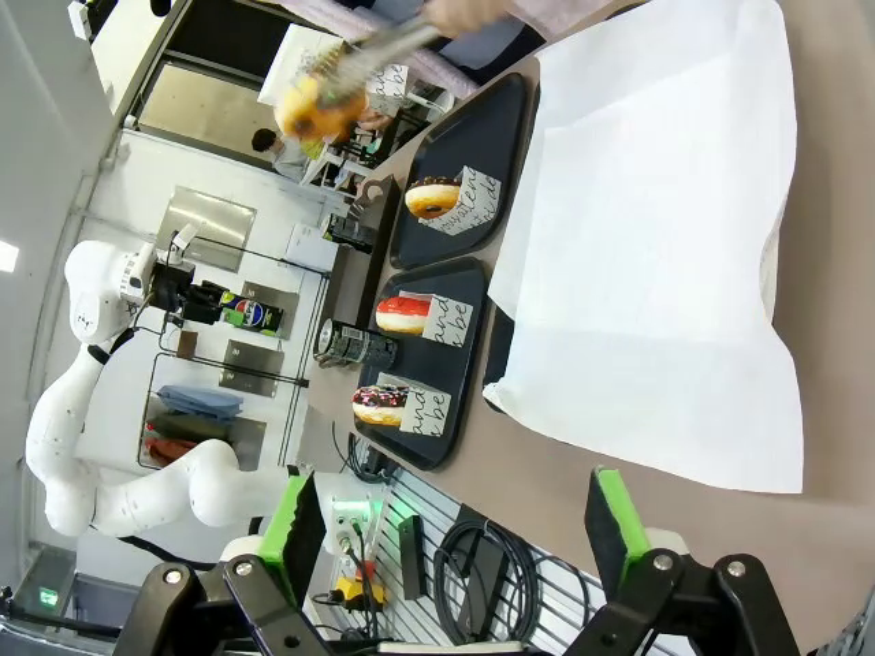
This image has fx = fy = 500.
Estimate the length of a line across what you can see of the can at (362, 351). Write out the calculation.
Actual size ≈ 12.1 cm
Edges: (317, 338), (393, 361)
Size in the image = √((393 − 317)² + (361 − 338)²) = 79 px
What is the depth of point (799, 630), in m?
0.189
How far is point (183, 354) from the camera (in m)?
3.565
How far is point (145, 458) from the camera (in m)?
3.434
